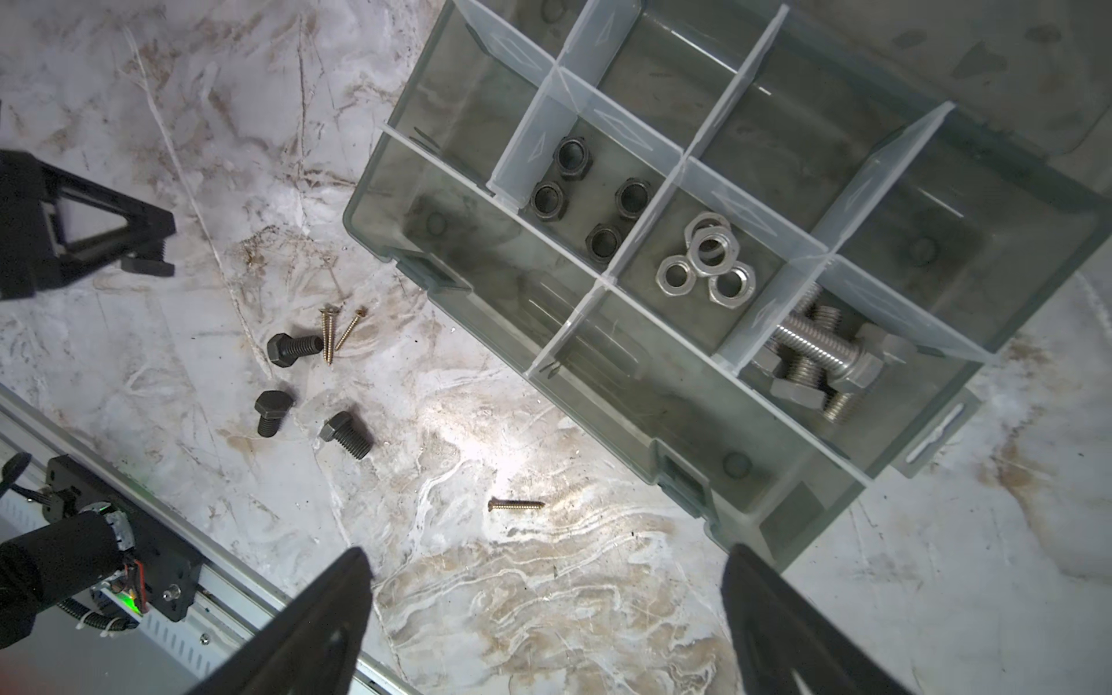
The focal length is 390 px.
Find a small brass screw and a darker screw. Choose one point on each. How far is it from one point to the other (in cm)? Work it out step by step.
Small brass screw: pixel (496, 503), depth ~ 27.7 cm
Darker screw: pixel (272, 403), depth ~ 30.1 cm
Difference in the image plane ~ 18.7 cm
Depth difference = 30.1 - 27.7 = 2.4 cm
Total distance = sqrt(difference in the image plane**2 + depth difference**2) = sqrt(18.7**2 + 2.4**2) = 18.9 cm
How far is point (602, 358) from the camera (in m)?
0.248
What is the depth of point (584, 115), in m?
0.226
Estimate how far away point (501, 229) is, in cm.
25.6
